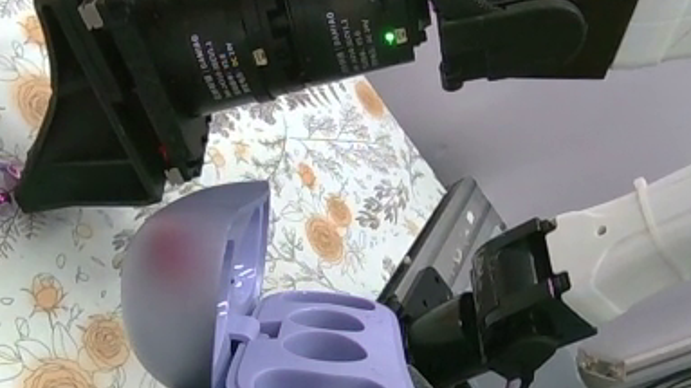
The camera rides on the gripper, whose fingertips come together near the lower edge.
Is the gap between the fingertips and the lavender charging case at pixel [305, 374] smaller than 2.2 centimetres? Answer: Nope.
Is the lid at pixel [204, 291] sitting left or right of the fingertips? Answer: left
